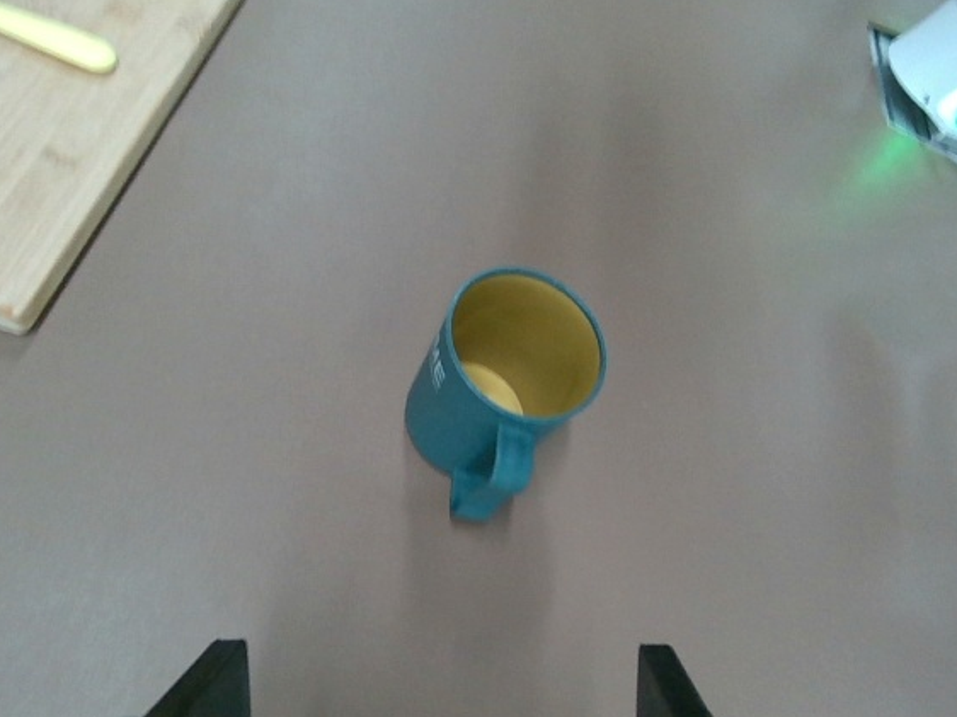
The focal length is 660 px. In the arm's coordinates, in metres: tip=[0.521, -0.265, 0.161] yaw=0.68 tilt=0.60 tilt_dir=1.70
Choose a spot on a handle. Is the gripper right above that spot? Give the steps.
Handle: at (479, 494)
Where the gripper would land: (349, 677)
Error right in the picture: about 0.053 m
Error up in the picture: about 0.083 m
Picture right, in the arm's axes = (cos(yaw), sin(yaw)) = (cos(0.68), sin(0.68)) = (0.778, 0.629)
Picture up, in the arm's axes = (-sin(yaw), cos(yaw)) = (-0.629, 0.778)
Move = error right * picture right + error up * picture up = 0.053 * (0.778, 0.629) + 0.083 * (-0.629, 0.778) = (-0.011, 0.098) m
Goal = tip + move = (0.521, -0.265) + (-0.011, 0.098) = (0.510, -0.167) m
Length of the move = sqrt((-0.011)^2 + 0.098^2) = 0.099 m
Lined up (within 0.02 m)? 0.099 >= 0.02, so no
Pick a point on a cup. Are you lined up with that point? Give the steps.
Cup: at (513, 361)
Where the gripper would land: (349, 677)
Error right in the picture: about 0.078 m
Error up in the picture: about 0.167 m
Picture right, in the arm's axes = (cos(yaw), sin(yaw)) = (cos(0.68), sin(0.68)) = (0.778, 0.629)
Picture up, in the arm's axes = (-sin(yaw), cos(yaw)) = (-0.629, 0.778)
Move = error right * picture right + error up * picture up = 0.078 * (0.778, 0.629) + 0.167 * (-0.629, 0.778) = (-0.044, 0.179) m
Goal = tip + move = (0.521, -0.265) + (-0.044, 0.179) = (0.477, -0.086) m
Length of the move = sqrt((-0.044)^2 + 0.179^2) = 0.184 m
Lined up (within 0.02 m)? 0.184 >= 0.02, so no
